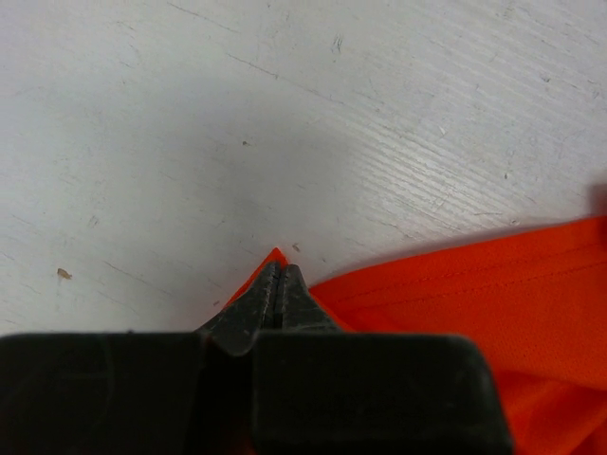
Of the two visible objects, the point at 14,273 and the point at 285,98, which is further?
the point at 14,273

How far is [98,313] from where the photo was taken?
168 millimetres

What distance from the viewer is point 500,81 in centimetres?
13.9

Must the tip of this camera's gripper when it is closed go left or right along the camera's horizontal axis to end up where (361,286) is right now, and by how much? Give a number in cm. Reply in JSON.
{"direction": "right", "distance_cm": 3.2}

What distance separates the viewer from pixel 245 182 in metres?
0.153

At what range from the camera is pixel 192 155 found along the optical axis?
0.153m

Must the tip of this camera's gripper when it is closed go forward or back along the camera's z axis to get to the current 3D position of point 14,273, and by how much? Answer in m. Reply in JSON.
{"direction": "forward", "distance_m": 0.019}

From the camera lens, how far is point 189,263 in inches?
6.32

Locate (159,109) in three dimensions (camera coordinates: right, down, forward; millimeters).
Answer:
(-56, -50, 151)

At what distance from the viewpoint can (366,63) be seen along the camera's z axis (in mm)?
142

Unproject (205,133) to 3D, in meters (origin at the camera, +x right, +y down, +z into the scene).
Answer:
(-0.037, -0.040, 0.151)

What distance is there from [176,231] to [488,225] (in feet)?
0.421

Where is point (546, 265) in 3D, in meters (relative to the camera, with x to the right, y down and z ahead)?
(0.097, 0.014, 0.143)

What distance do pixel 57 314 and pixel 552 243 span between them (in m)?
0.214

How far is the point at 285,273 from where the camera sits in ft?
0.431

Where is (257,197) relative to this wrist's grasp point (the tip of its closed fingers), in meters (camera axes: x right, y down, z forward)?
(-0.011, -0.031, 0.004)

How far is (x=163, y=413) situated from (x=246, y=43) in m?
0.144

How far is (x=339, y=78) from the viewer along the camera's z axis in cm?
14.4

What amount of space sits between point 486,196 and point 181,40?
0.444ft

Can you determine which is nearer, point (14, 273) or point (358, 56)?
point (358, 56)

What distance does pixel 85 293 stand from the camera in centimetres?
16.7

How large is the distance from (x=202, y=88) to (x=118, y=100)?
0.036m

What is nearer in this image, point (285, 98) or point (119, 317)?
point (285, 98)

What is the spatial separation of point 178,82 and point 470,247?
13.4cm

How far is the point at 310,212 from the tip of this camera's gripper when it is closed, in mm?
27
